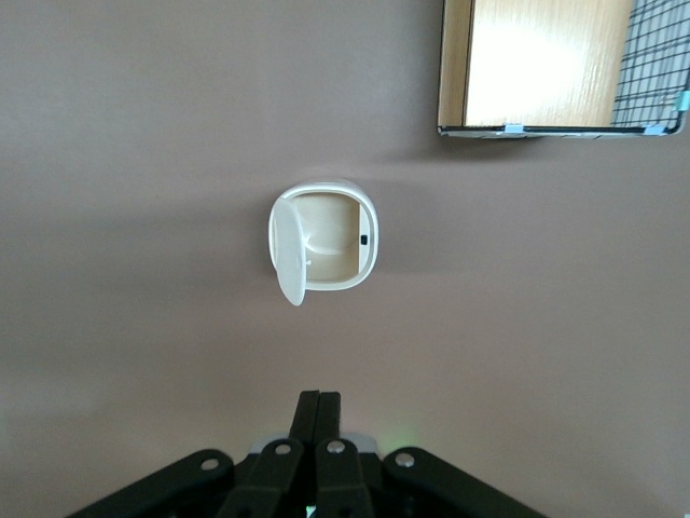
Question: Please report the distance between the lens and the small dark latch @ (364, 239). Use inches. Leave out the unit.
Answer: 19.6

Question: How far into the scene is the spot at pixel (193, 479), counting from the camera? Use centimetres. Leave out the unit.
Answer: 9.5

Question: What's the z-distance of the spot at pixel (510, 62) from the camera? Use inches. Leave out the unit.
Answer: 18.2

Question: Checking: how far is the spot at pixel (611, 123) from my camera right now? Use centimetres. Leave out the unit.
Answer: 46.0

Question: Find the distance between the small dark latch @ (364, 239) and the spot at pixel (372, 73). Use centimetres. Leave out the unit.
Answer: 25.2

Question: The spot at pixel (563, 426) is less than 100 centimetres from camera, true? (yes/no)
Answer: Yes

